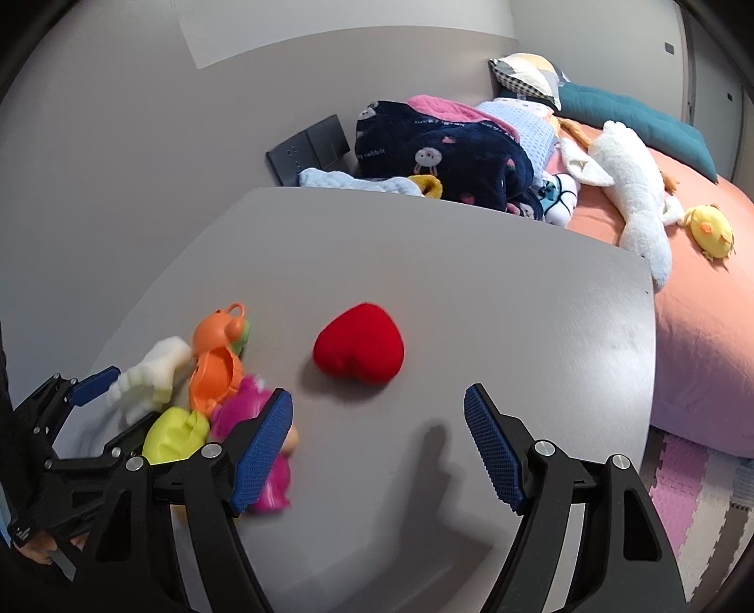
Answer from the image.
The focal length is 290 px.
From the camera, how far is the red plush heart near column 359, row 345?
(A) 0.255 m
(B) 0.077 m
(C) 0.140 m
(C) 0.140 m
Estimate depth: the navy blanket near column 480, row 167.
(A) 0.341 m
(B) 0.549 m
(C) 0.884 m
(A) 0.341 m
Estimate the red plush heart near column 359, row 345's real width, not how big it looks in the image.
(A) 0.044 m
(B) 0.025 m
(A) 0.044 m
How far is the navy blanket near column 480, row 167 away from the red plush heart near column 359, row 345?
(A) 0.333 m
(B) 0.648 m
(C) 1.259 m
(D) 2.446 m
(A) 0.333 m
